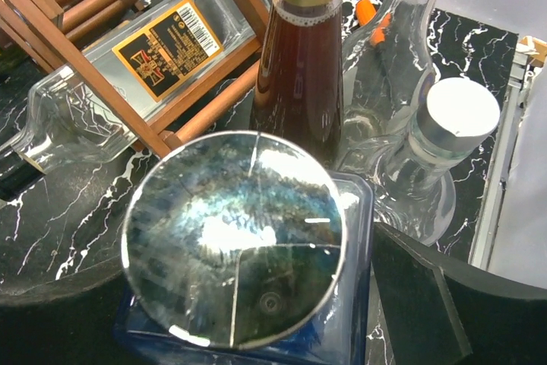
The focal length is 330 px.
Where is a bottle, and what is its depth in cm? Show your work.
Pixel: (296, 112)
Opposite edges: (256, 80), (341, 84)
Apparent span = √((341 − 256)² + (84 − 80)²) = 85 px
Actual span ≈ 5.0 cm
Distance = focal length × actual span ÷ apparent span = 330 × 5.0 ÷ 85 = 19.4 cm
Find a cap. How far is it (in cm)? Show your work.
Pixel: (460, 112)
Opposite edges: (440, 148), (477, 83)
Apparent span = √((477 − 440)² + (148 − 83)²) = 75 px
Actual span ≈ 3.4 cm
Distance = focal length × actual span ÷ apparent span = 330 × 3.4 ÷ 75 = 15.0 cm
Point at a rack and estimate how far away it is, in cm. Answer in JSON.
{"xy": [55, 46], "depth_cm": 17.7}
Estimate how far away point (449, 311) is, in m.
0.077
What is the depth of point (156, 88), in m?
0.244
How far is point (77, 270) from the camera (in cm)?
34.5
